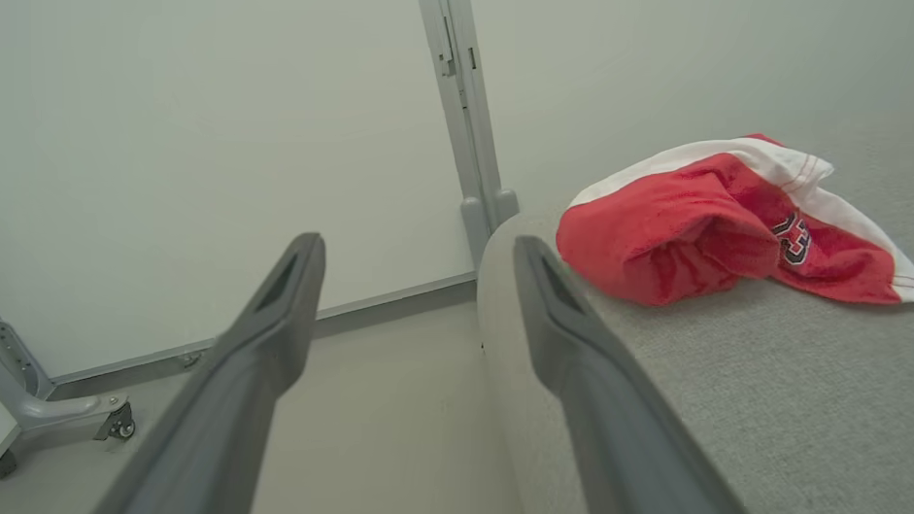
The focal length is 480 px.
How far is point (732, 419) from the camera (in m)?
0.248
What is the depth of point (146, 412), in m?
0.925
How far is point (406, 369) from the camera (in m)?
0.855
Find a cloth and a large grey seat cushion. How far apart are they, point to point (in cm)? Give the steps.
Cloth: pixel (715, 214), depth ≈ 27.9 cm
Large grey seat cushion: pixel (849, 403), depth ≈ 23.0 cm
Offset in the image plane ≈ 10.3 cm
Depth offset = 27.9 - 23.0 = 4.9 cm
Straight-line distance = sqrt(offset in the image plane^2 + depth offset^2) = sqrt(10.3^2 + 4.9^2) = 11.4 cm
